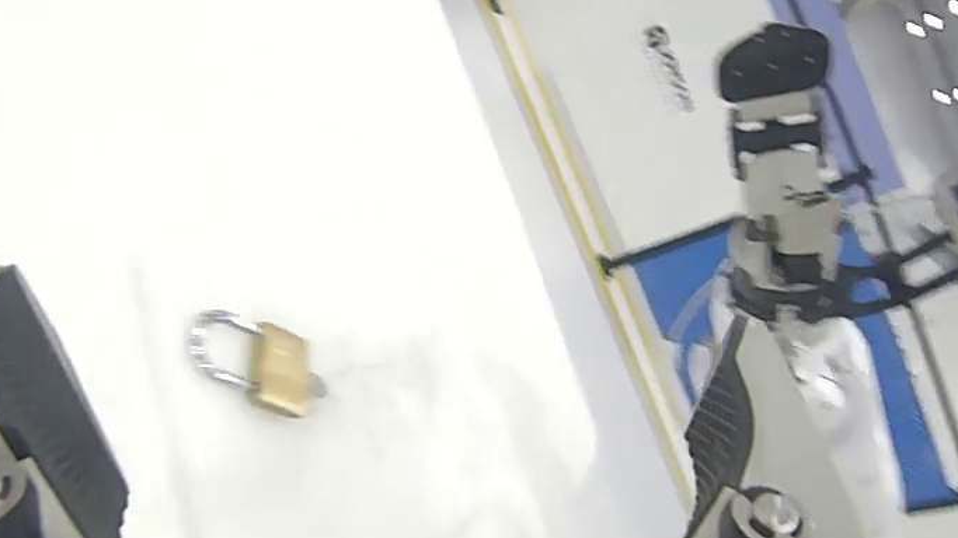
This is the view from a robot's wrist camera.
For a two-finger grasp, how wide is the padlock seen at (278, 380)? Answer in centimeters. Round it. About 4 centimeters.
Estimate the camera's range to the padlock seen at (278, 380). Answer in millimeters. About 365 millimeters.
